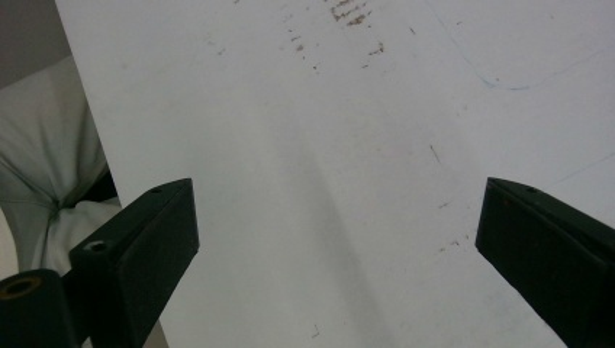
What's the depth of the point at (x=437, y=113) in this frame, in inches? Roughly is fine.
about 10 inches
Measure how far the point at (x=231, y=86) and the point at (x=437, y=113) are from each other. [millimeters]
about 168 millimeters
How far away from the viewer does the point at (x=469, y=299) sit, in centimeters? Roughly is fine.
about 22 centimeters
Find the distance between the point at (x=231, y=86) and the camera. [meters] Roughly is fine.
about 0.26 meters
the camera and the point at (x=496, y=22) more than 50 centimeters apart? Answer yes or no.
no
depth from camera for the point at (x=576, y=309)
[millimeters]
about 66 millimeters
